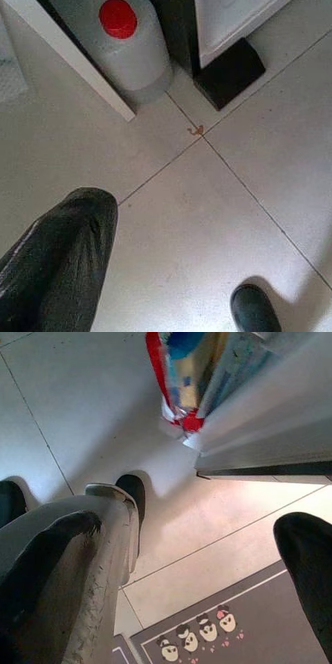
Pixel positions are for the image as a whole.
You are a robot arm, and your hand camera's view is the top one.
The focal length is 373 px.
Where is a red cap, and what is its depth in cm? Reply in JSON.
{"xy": [120, 30], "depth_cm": 44.9}
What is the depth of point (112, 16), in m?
0.441
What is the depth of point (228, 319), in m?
0.636
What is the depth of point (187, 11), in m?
0.444
